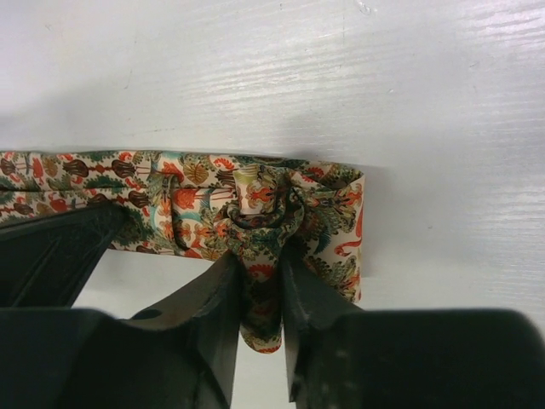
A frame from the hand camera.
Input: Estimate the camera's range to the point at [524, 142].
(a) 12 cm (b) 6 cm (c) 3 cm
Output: (a) 12 cm
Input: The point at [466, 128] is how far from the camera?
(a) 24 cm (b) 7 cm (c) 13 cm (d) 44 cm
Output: (c) 13 cm
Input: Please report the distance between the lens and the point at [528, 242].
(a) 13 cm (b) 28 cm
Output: (a) 13 cm
